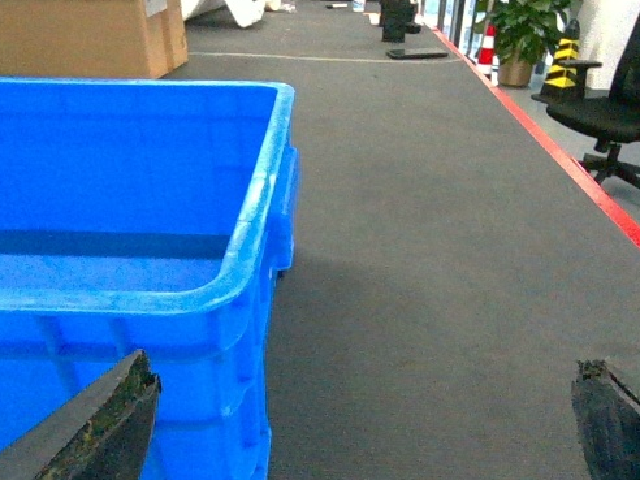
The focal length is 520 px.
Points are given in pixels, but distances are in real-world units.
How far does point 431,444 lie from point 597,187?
0.539m

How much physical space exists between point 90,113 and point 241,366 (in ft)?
1.108

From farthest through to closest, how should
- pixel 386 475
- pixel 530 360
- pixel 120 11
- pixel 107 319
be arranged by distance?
pixel 120 11
pixel 530 360
pixel 386 475
pixel 107 319

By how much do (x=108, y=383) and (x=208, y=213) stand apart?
1.479 feet

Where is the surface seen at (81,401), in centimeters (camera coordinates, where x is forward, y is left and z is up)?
(8.4, 3.9, -2.6)

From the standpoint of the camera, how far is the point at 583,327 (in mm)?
449

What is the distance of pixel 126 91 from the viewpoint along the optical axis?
0.467 m

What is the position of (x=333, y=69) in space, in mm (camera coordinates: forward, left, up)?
(1362, -35, 443)

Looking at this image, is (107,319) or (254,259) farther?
(254,259)

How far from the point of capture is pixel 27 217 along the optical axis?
1.770 ft

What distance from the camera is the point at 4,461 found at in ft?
0.231

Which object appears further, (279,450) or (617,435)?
(279,450)

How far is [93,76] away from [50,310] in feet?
3.666

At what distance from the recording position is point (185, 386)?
0.744 ft

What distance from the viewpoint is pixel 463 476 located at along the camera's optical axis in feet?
1.044

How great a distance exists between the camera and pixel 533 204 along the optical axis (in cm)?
68.0

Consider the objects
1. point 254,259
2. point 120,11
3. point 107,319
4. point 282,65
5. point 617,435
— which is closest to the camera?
point 617,435

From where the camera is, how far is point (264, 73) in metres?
1.287

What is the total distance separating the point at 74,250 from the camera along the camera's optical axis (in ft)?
1.694

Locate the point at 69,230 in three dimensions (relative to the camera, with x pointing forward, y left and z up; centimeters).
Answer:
(54.5, 26.3, 0.9)

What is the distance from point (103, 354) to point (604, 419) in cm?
19.0

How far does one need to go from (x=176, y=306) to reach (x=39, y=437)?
12.5cm

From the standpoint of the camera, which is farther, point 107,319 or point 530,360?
point 530,360
